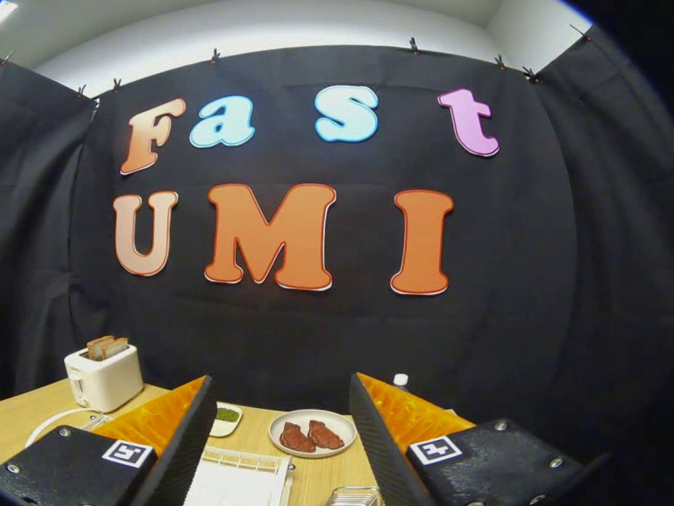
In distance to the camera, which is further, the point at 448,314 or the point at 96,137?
the point at 96,137

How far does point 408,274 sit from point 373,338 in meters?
0.198

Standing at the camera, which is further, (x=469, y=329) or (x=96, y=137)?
(x=96, y=137)

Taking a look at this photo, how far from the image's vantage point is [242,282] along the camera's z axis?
727 mm

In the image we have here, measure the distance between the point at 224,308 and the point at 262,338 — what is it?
0.138 metres

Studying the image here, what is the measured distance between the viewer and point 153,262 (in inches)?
29.55

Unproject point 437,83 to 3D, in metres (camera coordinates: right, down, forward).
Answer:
(0.352, -0.606, 0.735)

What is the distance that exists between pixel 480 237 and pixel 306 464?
71.1 cm

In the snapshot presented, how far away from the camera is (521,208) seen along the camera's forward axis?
696mm

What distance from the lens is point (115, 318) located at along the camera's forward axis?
759 millimetres

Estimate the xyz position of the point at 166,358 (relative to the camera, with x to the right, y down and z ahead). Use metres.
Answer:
(-0.514, 0.382, 0.738)

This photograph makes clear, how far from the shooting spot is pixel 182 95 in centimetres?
77.3

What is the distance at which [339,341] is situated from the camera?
706 millimetres

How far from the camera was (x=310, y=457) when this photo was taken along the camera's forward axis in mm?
431

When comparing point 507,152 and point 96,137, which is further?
point 96,137

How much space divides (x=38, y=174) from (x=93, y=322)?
27.16 inches

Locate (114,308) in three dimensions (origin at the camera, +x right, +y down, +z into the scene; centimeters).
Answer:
(-74.1, 21.8, 75.9)

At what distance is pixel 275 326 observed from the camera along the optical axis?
71.8cm

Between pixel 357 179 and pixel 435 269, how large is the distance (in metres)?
0.321

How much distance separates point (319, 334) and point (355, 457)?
0.364 m

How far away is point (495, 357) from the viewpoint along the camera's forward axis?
680 mm
